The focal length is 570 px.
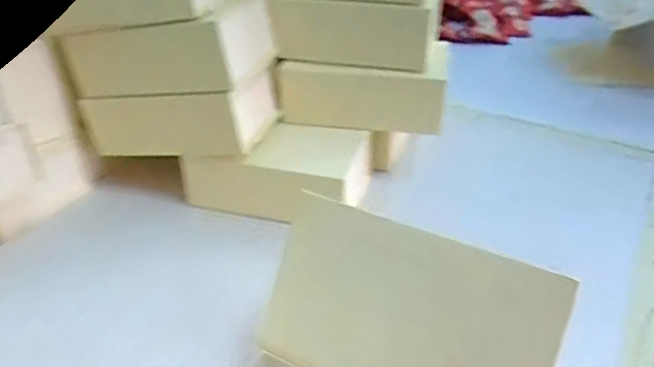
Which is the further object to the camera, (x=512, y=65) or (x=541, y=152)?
(x=512, y=65)

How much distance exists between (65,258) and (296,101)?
268 millimetres

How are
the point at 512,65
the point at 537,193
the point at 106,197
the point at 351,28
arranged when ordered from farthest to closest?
the point at 512,65
the point at 537,193
the point at 106,197
the point at 351,28

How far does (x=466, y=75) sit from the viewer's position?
34.29 inches

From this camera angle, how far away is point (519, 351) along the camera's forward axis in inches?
11.95

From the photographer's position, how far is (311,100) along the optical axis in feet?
1.81

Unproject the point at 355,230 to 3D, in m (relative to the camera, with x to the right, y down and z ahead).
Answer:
(0.016, 0.027, 0.327)

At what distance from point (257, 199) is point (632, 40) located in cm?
61.3

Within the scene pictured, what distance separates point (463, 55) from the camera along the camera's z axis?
2.907 feet

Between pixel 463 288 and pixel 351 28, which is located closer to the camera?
pixel 463 288

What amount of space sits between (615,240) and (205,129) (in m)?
0.43

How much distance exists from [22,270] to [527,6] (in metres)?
0.90

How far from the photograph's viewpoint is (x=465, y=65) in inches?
34.45

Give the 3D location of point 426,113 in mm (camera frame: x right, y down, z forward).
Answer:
(92, -65, 526)

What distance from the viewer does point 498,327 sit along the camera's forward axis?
1.003ft

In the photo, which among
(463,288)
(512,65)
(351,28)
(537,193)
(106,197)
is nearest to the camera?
(463,288)

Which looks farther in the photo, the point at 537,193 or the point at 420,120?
the point at 537,193

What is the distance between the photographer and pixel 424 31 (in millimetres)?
504

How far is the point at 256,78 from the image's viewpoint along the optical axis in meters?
0.52

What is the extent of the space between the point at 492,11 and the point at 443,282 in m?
0.79

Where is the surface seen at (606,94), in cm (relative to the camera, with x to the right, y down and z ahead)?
(36.5, -11.6, 74.1)

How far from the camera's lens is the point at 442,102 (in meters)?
0.52

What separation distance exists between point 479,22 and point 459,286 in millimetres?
736
